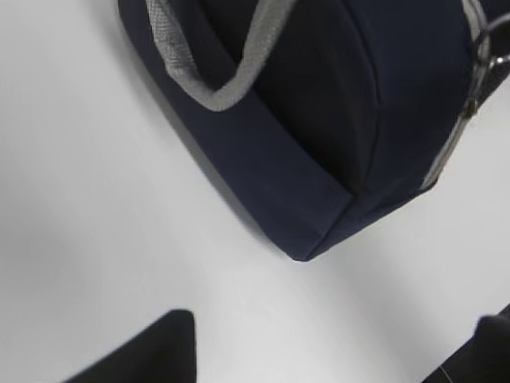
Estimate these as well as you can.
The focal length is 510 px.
How far ahead along the tool axis is the bag at (339, 100) from the TCP? About 11.9 cm.
I'm the arm. In my wrist camera, how far is the bag at (339, 100) above or below where I'm pointing? Up: 4.5 cm.
